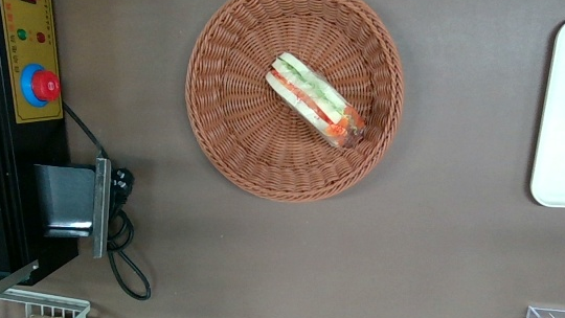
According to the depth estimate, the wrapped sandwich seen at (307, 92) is 51 centimetres from the camera.
